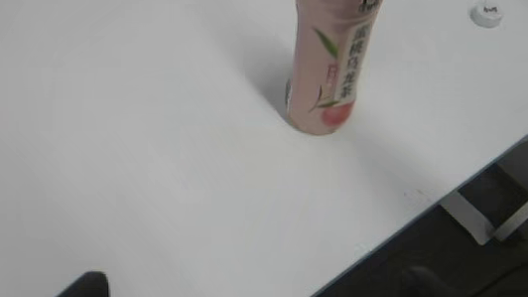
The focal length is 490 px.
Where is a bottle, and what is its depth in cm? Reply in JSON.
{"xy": [334, 40], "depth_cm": 32.5}
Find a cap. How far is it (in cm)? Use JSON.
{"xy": [486, 15], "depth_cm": 47.5}
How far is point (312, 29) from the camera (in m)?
0.326
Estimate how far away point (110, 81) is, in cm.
45.7
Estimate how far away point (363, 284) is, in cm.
106.4
